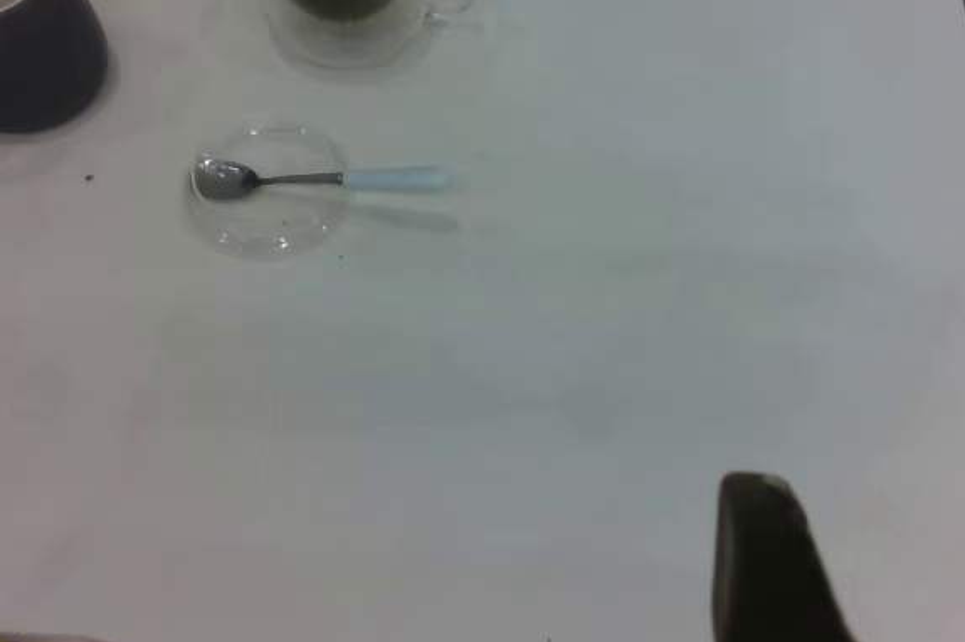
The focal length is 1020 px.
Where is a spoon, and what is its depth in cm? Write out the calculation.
Pixel: (219, 178)
Edges: (194, 178), (449, 178)
Span in pixels = 449 - 194 = 255 px
Physical span ≈ 13.9 cm
Depth = focal length * physical span / span in pixels = 1020 * 13.9 / 255 = 55.6 cm
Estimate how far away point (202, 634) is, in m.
0.441
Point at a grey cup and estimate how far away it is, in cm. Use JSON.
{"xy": [54, 49], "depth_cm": 53.9}
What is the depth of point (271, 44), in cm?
61.7
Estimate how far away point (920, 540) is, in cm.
47.5
